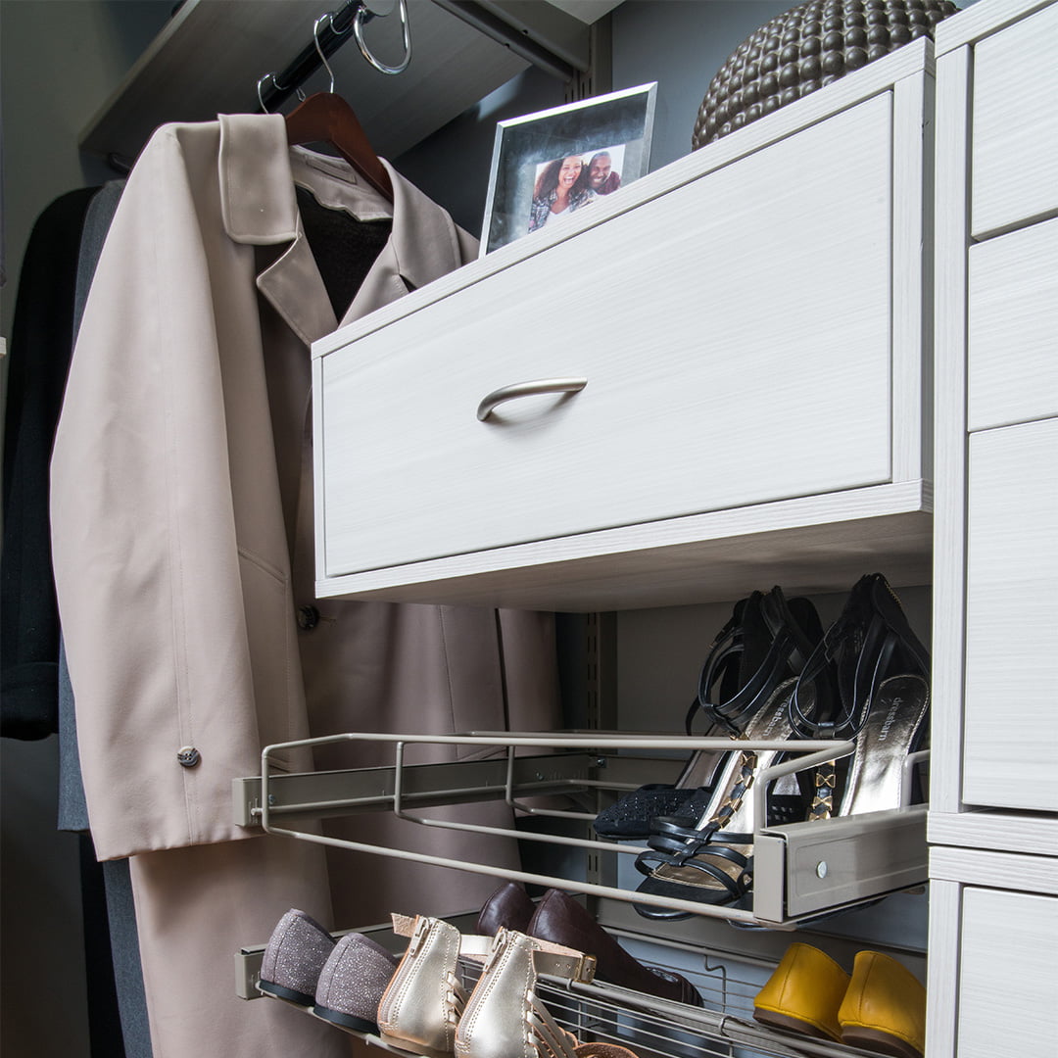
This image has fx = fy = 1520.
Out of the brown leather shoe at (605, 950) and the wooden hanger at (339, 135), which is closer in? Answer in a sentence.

The nearer one is the brown leather shoe.

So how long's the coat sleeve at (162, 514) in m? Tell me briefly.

around 0.63 m

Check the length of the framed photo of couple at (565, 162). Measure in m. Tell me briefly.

0.19 m or so.

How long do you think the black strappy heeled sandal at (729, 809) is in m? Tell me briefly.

Roughly 0.25 m at its longest.

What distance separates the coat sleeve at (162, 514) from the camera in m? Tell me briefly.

1.33 m from the camera.

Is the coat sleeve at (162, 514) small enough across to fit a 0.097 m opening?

no

